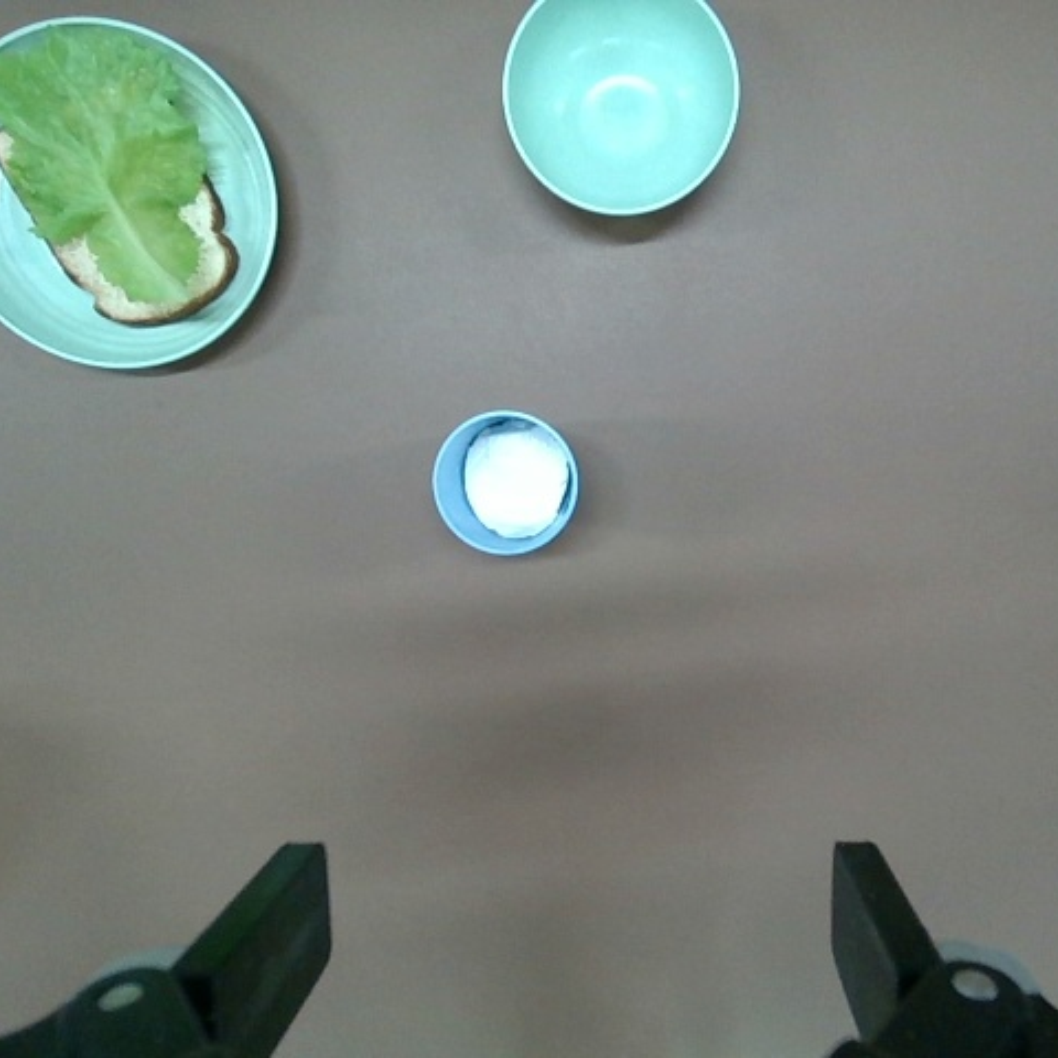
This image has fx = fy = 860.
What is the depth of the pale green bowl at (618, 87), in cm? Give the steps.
Actual span ≈ 13.6 cm
Edges: (505, 108), (737, 108)
Span in the image = 737 − 505 = 232 px
Distance = focal length × actual span ÷ span in the image = 860 × 13.6 ÷ 232 = 50.4 cm
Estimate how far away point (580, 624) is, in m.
0.59
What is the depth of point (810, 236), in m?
0.55
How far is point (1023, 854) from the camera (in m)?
0.63
